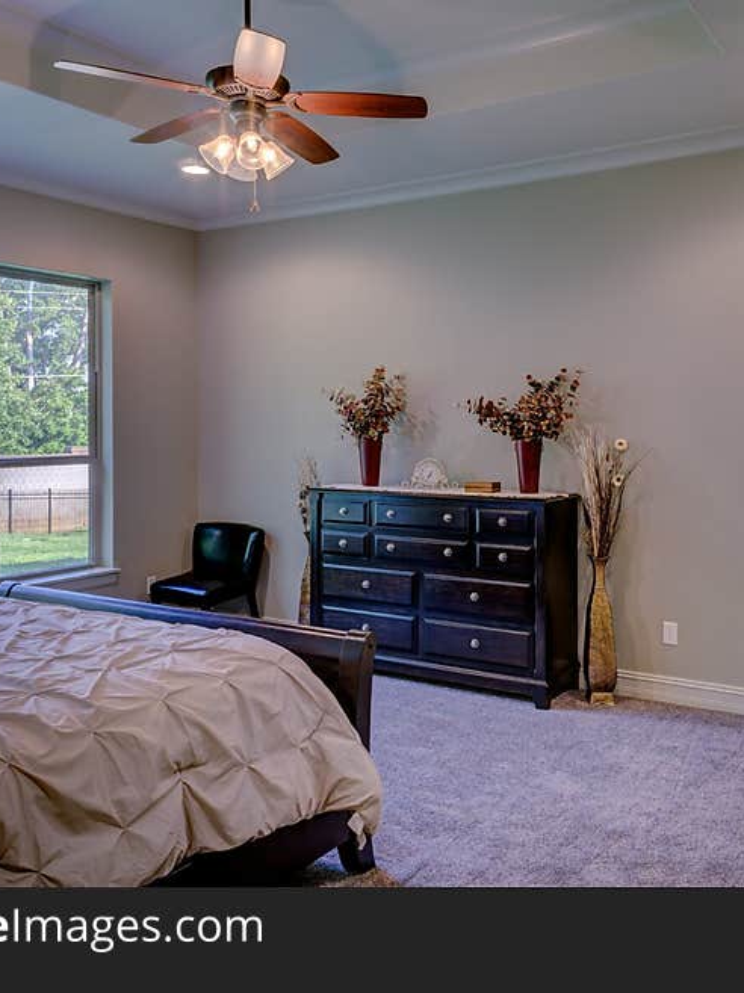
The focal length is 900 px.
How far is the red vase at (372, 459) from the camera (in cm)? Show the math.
Endpoints: (371, 437), (370, 486)
Physical size: about 27.6 cm
Size in pixels = sqrt((371 - 370)^2 + (486 - 437)^2) = 49 px
Distance from the camera = focal length * physical size / size in pixels = 900 * 27.6 / 49 = 506.9 cm
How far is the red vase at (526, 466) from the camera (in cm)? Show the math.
Endpoints: (528, 439), (528, 493)
Physical size: about 27.2 cm
Size in pixels = 493 - 439 = 54 px
Distance from the camera = focal length * physical size / size in pixels = 900 * 27.2 / 54 = 453.3 cm
